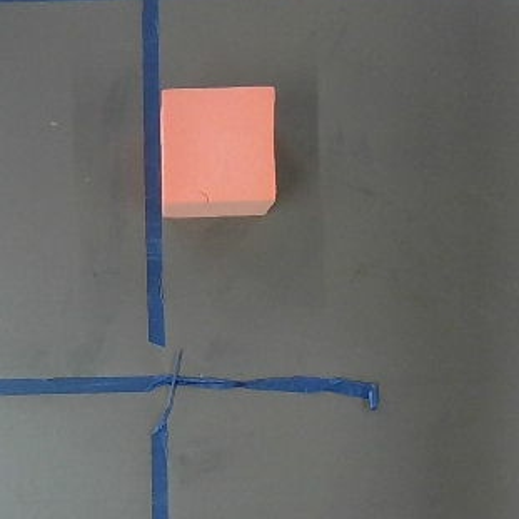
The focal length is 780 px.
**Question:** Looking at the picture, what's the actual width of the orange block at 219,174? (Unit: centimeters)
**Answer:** 6.0 cm

